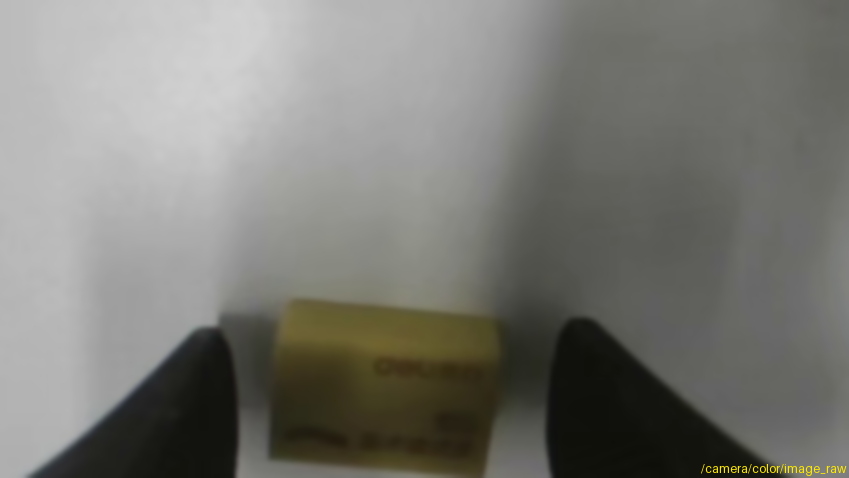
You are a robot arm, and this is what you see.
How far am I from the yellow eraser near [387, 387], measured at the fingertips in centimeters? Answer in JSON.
{"value_cm": 1.3}
